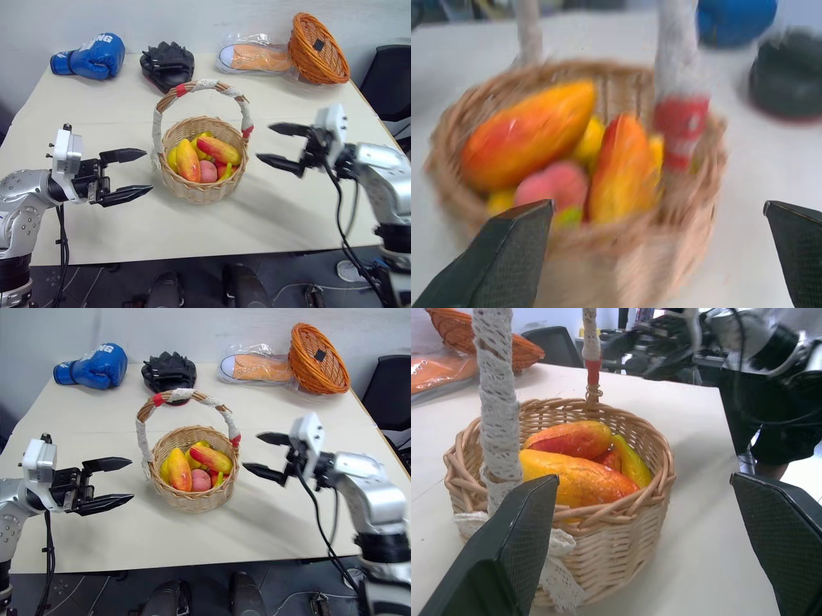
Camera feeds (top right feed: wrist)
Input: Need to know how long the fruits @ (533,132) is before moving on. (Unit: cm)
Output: Around 10.9 centimetres, longest side.
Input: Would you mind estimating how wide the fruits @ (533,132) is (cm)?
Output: My estimate is 4.7 centimetres.
